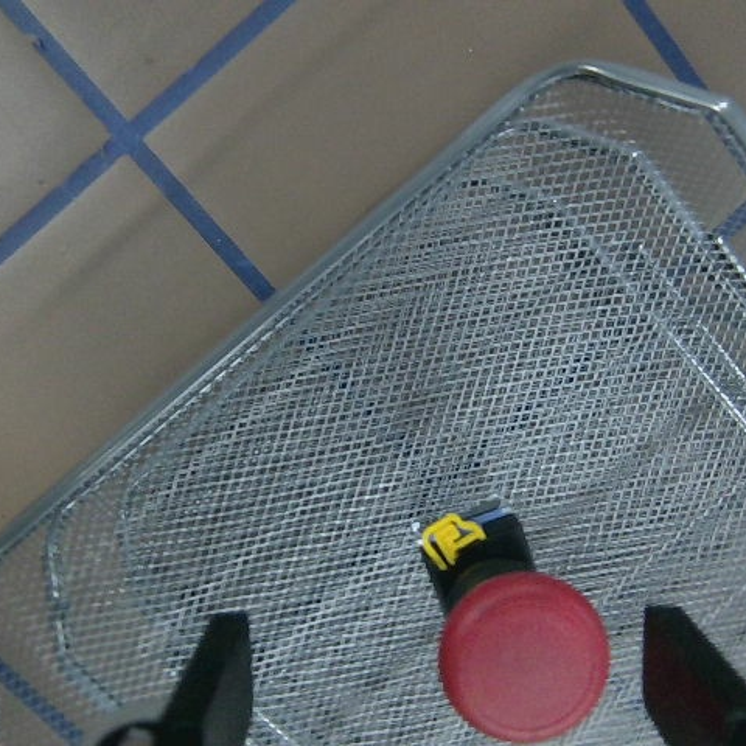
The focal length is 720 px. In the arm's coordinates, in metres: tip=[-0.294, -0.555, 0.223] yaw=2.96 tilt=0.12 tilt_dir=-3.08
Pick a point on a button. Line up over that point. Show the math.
Button: at (518, 647)
Spot straight below the gripper: (368, 455)
Offset right in the image ≈ 0.019 m
Offset up in the image ≈ -0.010 m
Image right, in the arm's axes = (cos(yaw), sin(yaw)) = (cos(2.96), sin(2.96)) = (-0.984, 0.181)
Image up, in the arm's axes = (-sin(yaw), cos(yaw)) = (-0.181, -0.984)
Move = offset right × image right + offset up × image up = 0.019 × (-0.984, 0.181) + (-0.010) × (-0.181, -0.984) = (-0.017, 0.013) m
Goal = tip + move = (-0.294, -0.555) + (-0.017, 0.013) = (-0.311, -0.542) m
Distance to move = √((-0.017)² + 0.013²) = 0.021 m
Lined up already (within 0.02 m)? 0.021 ≥ 0.02, so no
